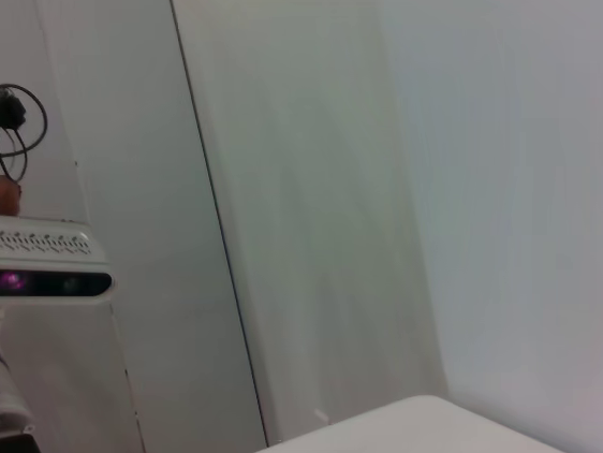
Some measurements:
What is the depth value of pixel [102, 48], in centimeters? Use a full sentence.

From where the picture was taken, pixel [102, 48] is about 189.3 cm away.

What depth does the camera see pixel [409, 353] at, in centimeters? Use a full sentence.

Looking through the camera, pixel [409, 353] is about 113.3 cm away.

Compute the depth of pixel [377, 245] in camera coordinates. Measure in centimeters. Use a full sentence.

The camera is separated from pixel [377, 245] by 114.9 cm.

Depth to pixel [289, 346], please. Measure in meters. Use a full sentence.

In camera coordinates, pixel [289, 346] has a depth of 1.699 m.

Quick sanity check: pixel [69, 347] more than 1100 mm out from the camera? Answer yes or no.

Yes.

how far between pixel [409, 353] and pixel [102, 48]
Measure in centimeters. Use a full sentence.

From pixel [409, 353] to pixel [102, 48] it is 129.9 cm.

